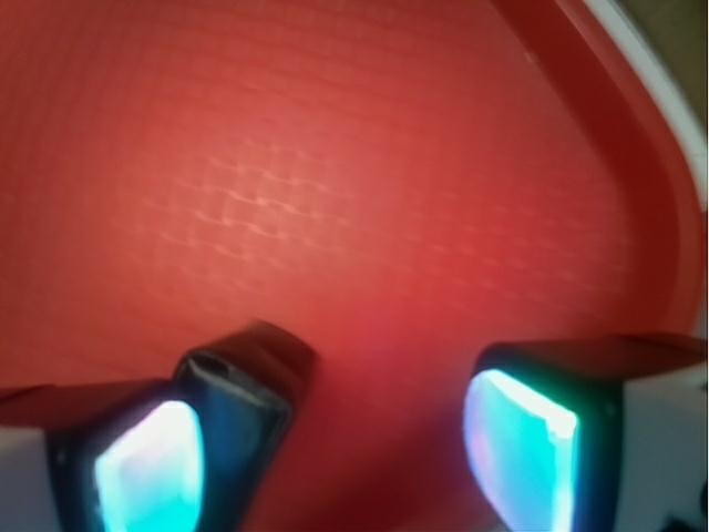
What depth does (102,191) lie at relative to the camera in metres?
0.110

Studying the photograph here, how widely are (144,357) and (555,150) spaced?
146 mm

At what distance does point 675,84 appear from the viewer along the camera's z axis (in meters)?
0.129

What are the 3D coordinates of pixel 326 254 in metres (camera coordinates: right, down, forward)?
(-0.003, -0.005, 0.111)

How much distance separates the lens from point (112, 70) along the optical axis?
4.46 inches

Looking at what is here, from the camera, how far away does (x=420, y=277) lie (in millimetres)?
113

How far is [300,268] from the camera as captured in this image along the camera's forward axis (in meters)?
0.110

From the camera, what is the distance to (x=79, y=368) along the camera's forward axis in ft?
0.348

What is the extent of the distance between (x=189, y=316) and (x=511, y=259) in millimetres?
101

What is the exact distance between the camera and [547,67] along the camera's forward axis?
4.65 inches

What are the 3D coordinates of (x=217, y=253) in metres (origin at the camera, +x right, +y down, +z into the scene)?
(-0.036, -0.005, 0.110)

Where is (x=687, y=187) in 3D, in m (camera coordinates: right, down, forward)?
(0.112, -0.027, 0.105)

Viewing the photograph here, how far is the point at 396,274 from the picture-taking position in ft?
0.368

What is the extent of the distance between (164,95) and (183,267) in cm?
5.6

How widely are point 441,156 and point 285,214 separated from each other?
0.053 meters

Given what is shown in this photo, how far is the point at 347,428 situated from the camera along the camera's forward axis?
0.356 ft

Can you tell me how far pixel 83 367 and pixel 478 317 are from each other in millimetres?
122
